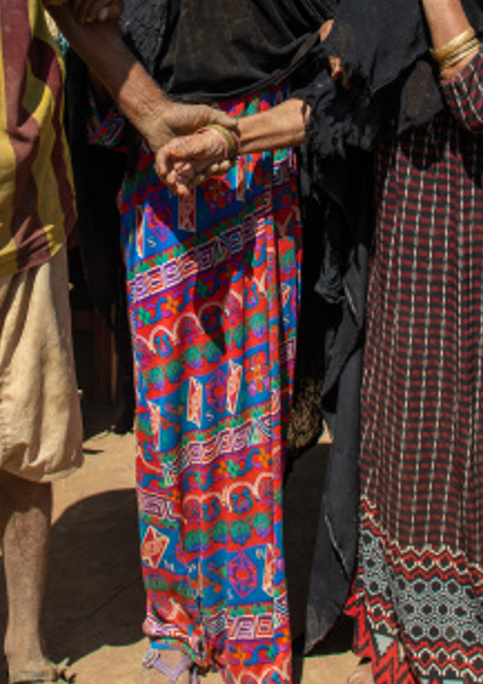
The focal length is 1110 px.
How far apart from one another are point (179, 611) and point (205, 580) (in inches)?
4.3

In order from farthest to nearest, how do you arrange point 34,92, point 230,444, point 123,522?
point 123,522 → point 230,444 → point 34,92

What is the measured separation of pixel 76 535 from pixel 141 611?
0.53m

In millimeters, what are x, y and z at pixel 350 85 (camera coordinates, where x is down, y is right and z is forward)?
(-567, 244, 2419)

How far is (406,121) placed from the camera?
7.71 feet

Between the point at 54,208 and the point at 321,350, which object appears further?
the point at 321,350

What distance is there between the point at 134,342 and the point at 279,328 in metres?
0.36

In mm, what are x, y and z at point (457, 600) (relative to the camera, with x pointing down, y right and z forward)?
(581, 494, 2682)

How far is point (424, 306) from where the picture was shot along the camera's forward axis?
250 centimetres

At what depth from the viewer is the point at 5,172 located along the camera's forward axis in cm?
220

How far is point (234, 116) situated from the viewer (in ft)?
8.45

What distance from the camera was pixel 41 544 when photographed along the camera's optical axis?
8.66 ft

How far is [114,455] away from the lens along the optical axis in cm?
437

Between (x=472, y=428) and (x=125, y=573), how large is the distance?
1.40m

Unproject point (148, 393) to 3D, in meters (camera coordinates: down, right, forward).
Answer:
(0.12, -0.22, 2.71)

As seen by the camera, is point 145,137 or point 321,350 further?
point 321,350

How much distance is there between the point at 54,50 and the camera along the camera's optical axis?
2274mm

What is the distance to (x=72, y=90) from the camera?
2665 mm

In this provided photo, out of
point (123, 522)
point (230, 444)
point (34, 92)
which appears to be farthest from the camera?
point (123, 522)

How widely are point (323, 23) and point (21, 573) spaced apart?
57.8 inches

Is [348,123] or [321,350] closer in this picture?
[348,123]

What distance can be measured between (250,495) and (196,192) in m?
0.75

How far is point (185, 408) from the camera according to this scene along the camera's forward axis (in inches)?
108
